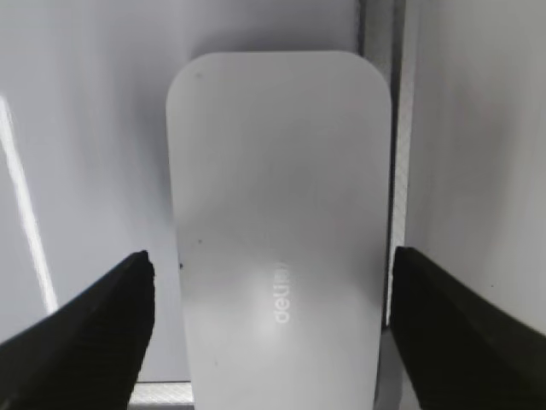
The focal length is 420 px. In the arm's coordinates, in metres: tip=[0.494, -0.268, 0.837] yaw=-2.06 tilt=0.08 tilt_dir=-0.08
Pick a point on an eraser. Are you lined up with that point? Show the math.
Eraser: pixel (281, 222)
Going straight down, the gripper lands at: (271, 269)
Gap right in the image ≈ 0.002 m
Gap up in the image ≈ 0.015 m
Image right, in the arm's axes = (cos(yaw), sin(yaw)) = (cos(-2.06), sin(-2.06)) = (-0.470, -0.883)
Image up, in the arm's axes = (-sin(yaw), cos(yaw)) = (0.883, -0.470)
Move = gap right × image right + gap up × image up = 0.002 × (-0.470, -0.883) + 0.015 × (0.883, -0.470) = (0.012, -0.009) m
Goal = tip + move = (0.494, -0.268) + (0.012, -0.009) = (0.506, -0.277) m
Distance to move = √(0.012² + (-0.009)²) = 0.015 m
Lined up (within 0.02 m)? 0.015 < 0.02, so yes
